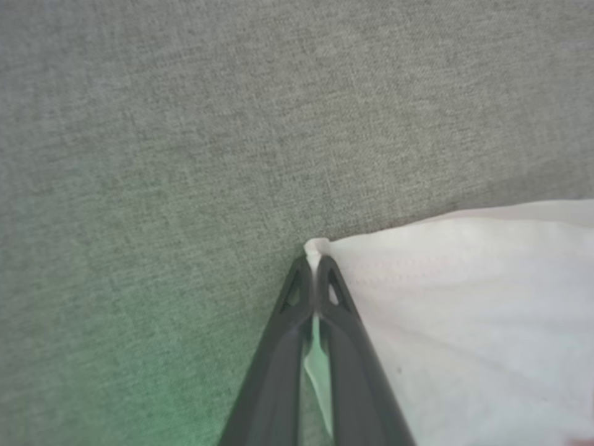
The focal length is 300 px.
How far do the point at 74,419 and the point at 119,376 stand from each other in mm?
22

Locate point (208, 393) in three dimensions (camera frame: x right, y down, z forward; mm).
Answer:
(-31, 59, 106)

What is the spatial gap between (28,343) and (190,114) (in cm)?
9.2

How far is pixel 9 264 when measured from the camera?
0.322 feet

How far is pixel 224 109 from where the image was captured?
0.322 ft

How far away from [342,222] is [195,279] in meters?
0.053

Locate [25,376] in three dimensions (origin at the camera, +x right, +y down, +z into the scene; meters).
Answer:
(-0.091, 0.052, 0.102)

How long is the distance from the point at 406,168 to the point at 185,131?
0.076 meters

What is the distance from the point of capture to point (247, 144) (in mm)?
100

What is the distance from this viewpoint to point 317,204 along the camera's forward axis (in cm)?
10.3

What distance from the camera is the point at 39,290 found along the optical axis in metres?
0.100

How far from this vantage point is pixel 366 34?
0.322 feet

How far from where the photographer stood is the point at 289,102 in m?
0.099

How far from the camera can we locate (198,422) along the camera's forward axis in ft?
0.352

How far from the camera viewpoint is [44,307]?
0.330 feet

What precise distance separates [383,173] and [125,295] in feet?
0.316

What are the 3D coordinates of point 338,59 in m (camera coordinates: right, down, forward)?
(0.013, -0.055, 0.098)

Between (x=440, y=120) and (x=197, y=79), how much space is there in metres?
0.084
